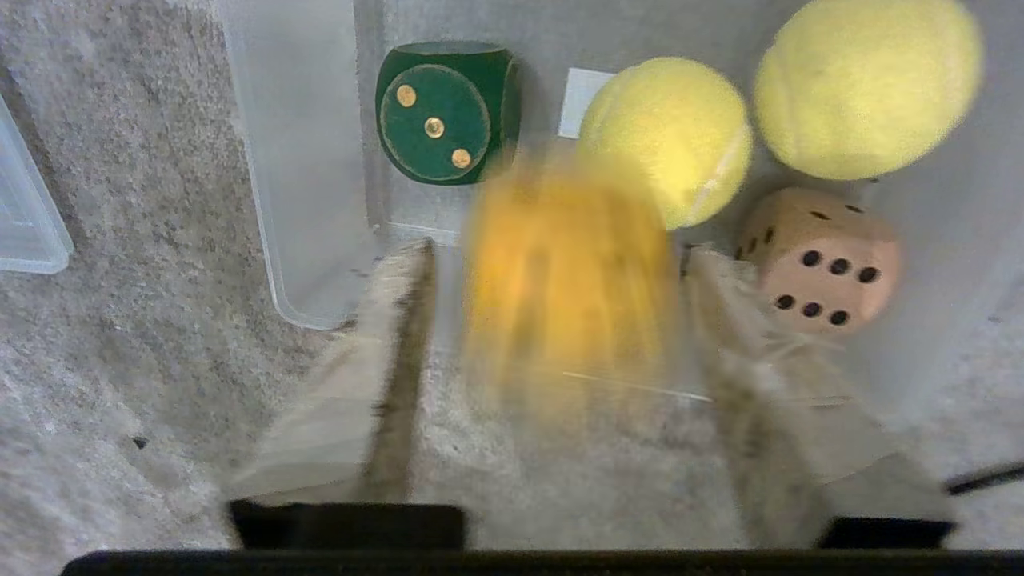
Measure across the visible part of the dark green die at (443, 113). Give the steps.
True size ≈ 5.8 cm
Opposite edges: (375, 113), (521, 113)
Apparent size = 521 - 375 = 146 px
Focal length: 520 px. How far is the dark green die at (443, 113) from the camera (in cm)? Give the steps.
Depth = focal length × true size / apparent size = 520 × 5.8 / 146 = 20.7 cm
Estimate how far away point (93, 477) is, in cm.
47.7
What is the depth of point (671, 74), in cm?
17.7
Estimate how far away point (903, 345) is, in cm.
21.0
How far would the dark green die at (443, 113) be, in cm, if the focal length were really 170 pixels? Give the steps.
Depth = focal length × true size / apparent size = 170 × 5.8 / 146 = 6.8 cm
